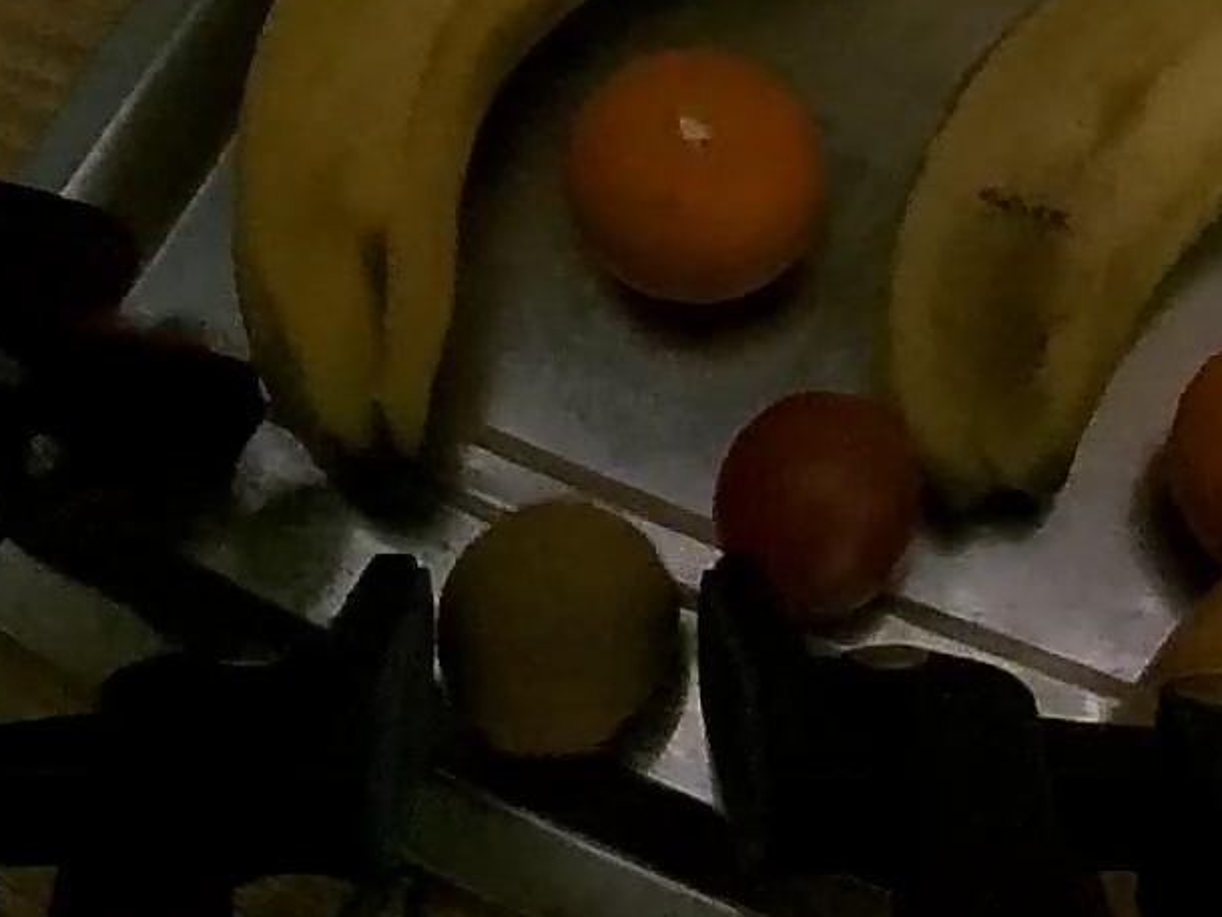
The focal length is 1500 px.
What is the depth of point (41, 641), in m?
0.18
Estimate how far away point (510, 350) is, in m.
0.20
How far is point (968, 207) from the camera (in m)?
0.17
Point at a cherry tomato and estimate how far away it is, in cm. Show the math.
Pixel: (825, 468)
Edges: (749, 424), (897, 567)
Apparent size = √((897 − 749)² + (567 − 424)²) = 206 px
Actual size ≈ 2.4 cm
Distance from the camera = focal length × actual size / apparent size = 1500 × 2.4 / 206 = 17.5 cm
